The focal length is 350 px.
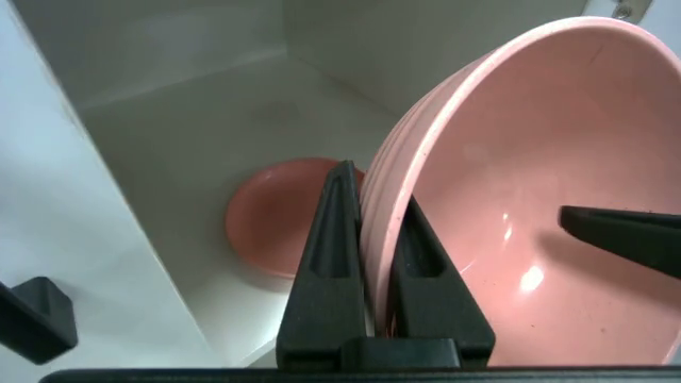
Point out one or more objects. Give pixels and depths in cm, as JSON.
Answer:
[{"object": "shelf", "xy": [192, 138], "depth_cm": 53.4}]

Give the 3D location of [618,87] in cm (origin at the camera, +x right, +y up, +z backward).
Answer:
(10.6, 4.2, -13.2)

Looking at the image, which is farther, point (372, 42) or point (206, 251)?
point (372, 42)

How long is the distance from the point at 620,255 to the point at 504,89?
9.1 centimetres

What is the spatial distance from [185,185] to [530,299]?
0.41 metres

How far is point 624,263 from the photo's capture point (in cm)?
16.1

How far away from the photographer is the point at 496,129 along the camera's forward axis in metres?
0.16

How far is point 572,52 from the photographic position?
11.8cm

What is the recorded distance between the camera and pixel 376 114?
1.917 ft

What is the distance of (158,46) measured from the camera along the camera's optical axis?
0.59m

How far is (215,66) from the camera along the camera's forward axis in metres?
0.68

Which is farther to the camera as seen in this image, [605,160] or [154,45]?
[154,45]

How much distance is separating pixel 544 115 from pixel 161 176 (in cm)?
45.2

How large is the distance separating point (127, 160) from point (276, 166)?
0.745 feet

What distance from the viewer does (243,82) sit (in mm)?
671

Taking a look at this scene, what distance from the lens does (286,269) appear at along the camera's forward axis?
0.34 meters

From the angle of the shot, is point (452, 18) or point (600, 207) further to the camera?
point (452, 18)

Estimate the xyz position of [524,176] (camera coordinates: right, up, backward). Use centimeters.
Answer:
(9.1, 1.0, -17.2)
